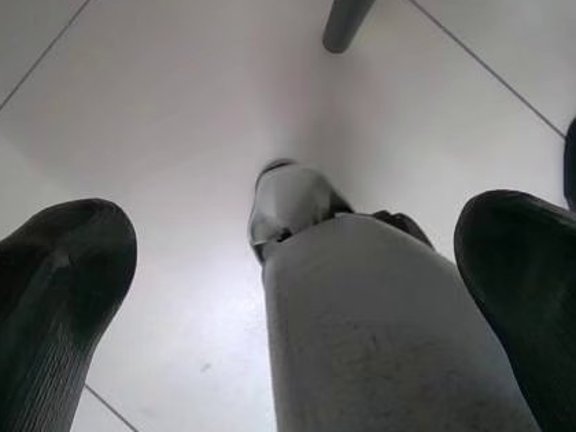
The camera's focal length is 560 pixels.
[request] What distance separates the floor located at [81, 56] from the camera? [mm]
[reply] 581 mm
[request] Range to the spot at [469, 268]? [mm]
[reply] 104 mm
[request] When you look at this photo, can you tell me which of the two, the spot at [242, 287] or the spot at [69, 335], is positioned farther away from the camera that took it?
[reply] The spot at [242, 287]
